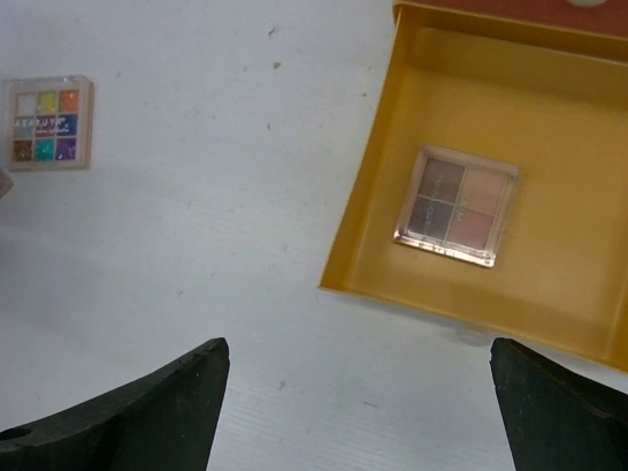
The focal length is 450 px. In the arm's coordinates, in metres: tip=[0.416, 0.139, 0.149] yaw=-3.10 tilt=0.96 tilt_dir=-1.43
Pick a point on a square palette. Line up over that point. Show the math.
Square palette: at (47, 109)
Going straight down, the gripper lands at: (395, 340)
Error right in the image ≈ -0.269 m
Error up in the image ≈ 0.182 m
Image right, in the arm's axes = (cos(yaw), sin(yaw)) = (cos(-3.10), sin(-3.10)) = (-0.999, -0.042)
Image up, in the arm's axes = (-sin(yaw), cos(yaw)) = (0.042, -0.999)
Move = error right × image right + error up × image up = -0.269 × (-0.999, -0.042) + 0.182 × (0.042, -0.999) = (0.276, -0.171) m
New position = tip + move = (0.416, 0.139) + (0.276, -0.171) = (0.692, -0.032) m
Distance to move = √(0.276² + (-0.171)²) = 0.325 m
Lined up before moving (within 0.02 m)? 0.325 ≥ 0.02, so no
